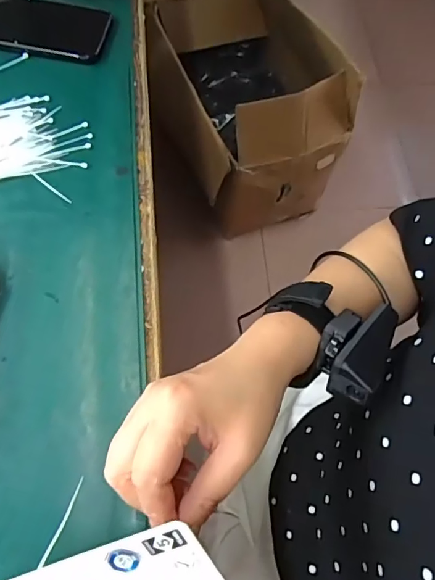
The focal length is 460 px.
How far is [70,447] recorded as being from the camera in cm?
33.7

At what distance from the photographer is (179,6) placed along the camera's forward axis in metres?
1.208

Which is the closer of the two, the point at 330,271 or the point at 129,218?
the point at 330,271

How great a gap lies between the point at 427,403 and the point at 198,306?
1030mm

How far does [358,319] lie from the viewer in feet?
1.012

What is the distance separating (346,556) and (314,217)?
1.086 m

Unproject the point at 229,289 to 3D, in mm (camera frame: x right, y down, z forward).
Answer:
(35, -2, 1303)

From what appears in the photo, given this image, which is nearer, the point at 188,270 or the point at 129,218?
the point at 129,218

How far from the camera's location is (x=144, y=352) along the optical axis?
36.7 centimetres

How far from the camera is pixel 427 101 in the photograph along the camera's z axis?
1.576m

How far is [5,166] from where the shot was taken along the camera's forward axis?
0.415m

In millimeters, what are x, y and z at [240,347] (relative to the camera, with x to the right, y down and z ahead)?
(15, 36, 288)

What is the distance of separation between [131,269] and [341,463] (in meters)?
0.226

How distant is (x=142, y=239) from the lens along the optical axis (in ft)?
1.333

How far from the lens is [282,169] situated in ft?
3.398

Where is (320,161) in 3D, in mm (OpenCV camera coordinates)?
(242, -302, 1073)

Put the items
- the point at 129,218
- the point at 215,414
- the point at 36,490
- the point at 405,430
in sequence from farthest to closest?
the point at 129,218 → the point at 36,490 → the point at 405,430 → the point at 215,414

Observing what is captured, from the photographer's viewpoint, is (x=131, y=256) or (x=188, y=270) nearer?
(x=131, y=256)

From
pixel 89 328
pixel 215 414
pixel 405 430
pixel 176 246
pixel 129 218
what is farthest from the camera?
pixel 176 246

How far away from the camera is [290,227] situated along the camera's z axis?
131.1cm

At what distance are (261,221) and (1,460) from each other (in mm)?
1012

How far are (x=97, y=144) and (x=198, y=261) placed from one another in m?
0.849
